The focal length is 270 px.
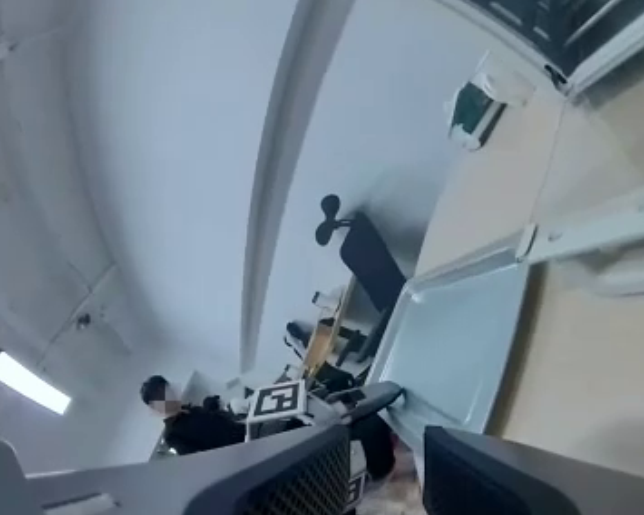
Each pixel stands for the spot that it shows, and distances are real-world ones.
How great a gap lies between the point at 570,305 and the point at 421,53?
121.2 centimetres

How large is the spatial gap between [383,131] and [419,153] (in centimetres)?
19.7

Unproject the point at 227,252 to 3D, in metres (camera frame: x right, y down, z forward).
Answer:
(-0.675, -0.040, 2.005)

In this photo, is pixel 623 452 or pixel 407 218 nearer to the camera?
pixel 623 452

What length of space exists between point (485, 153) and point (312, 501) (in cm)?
54.2

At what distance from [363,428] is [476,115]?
0.55 metres

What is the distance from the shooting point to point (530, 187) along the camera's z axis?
245mm

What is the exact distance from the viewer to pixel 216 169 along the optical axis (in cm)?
154.8

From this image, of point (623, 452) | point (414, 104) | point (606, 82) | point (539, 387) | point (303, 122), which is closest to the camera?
point (623, 452)

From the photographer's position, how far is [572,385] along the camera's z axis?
104mm

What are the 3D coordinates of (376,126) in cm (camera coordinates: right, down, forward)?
(23.0, -61.5, 122.2)

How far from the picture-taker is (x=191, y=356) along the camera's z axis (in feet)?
12.79

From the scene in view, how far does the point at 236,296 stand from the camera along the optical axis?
7.741 ft

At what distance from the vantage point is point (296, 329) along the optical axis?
2607 millimetres

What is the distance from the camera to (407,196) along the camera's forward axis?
4.569ft

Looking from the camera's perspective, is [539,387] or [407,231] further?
[407,231]

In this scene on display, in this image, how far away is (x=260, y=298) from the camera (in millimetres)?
2489

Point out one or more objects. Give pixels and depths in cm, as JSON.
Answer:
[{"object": "tray", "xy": [467, 340], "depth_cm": 24.4}]
